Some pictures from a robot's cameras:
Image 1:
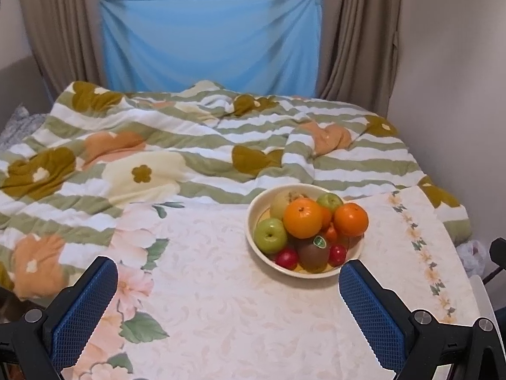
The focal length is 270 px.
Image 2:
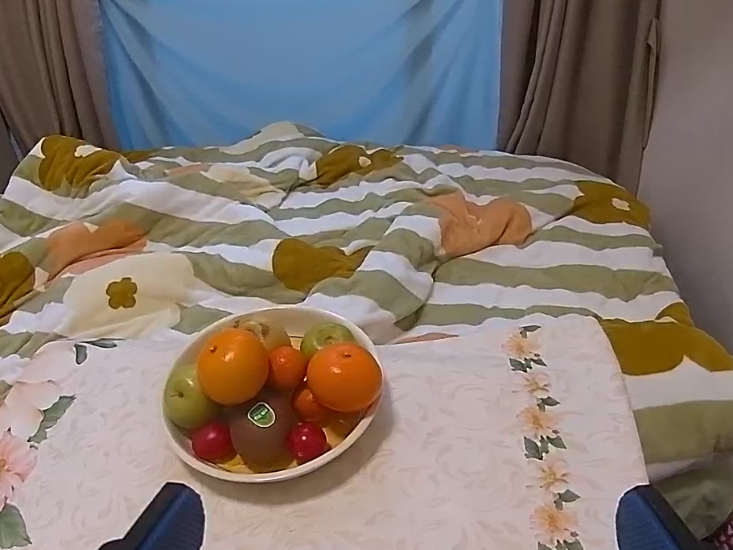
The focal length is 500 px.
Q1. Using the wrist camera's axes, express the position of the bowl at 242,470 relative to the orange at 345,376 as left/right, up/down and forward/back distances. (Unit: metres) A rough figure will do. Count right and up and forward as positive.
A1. [-0.09, -0.08, 0.01]

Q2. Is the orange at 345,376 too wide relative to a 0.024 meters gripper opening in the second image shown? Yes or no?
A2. yes

